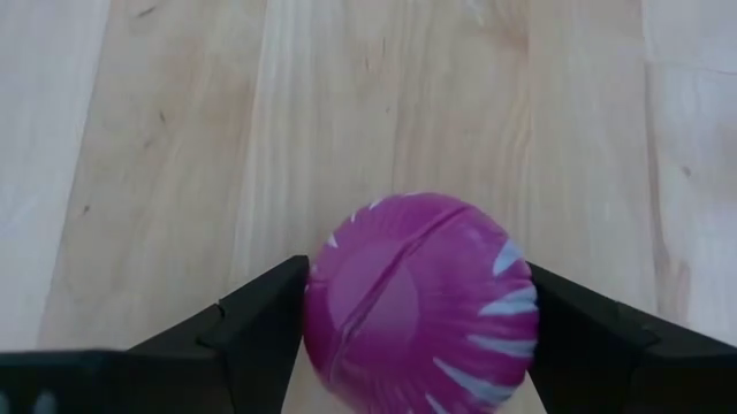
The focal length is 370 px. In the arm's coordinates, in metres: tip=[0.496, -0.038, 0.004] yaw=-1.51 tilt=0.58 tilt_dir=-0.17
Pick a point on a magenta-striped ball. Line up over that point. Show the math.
Magenta-striped ball: at (417, 305)
Spot straight below the gripper: (405, 275)
Offset right in the picture: about -0.004 m
Offset up in the picture: about -0.008 m
Picture right, in the arm's axes = (cos(yaw), sin(yaw)) = (cos(-1.51), sin(-1.51)) = (0.061, -0.998)
Picture up, in the arm's axes = (-sin(yaw), cos(yaw)) = (0.998, 0.061)
Move = offset right * picture right + offset up * picture up = -0.004 * (0.061, -0.998) + (-0.008) * (0.998, 0.061) = (-0.008, 0.004) m
New position = tip + move = (0.496, -0.038) + (-0.008, 0.004) = (0.488, -0.034) m
Distance to move = sqrt((-0.008)^2 + 0.004^2) = 0.009 m
Lined up before the move (within 0.02 m)? 0.009 < 0.02, so yes
